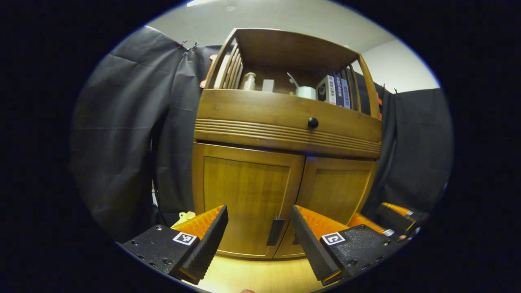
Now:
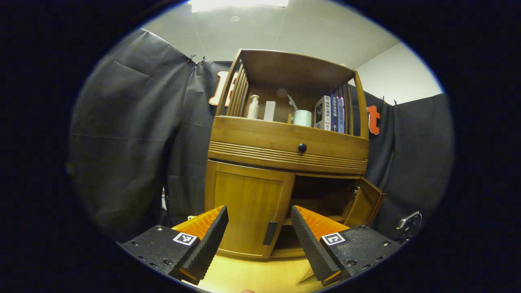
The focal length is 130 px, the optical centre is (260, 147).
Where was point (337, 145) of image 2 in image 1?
[350, 122]
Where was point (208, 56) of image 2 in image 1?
[200, 42]
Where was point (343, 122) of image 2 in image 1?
[349, 102]
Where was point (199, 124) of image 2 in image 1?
[189, 109]
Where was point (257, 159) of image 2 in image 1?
[255, 138]
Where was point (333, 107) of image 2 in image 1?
[338, 87]
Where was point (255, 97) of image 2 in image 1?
[251, 74]
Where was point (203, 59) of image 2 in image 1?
[195, 45]
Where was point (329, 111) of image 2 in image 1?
[333, 90]
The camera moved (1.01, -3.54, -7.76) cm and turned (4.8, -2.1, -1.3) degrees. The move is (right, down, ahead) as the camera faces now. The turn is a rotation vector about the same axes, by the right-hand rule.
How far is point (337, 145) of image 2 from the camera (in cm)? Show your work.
Same point in image 1: (350, 122)
Lens distortion: too large to triangulate
Estimated depth ≈ 34.6 cm
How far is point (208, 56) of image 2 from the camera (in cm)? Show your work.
Same point in image 1: (200, 42)
Lens distortion: too large to triangulate
Estimated depth ≈ 86.9 cm
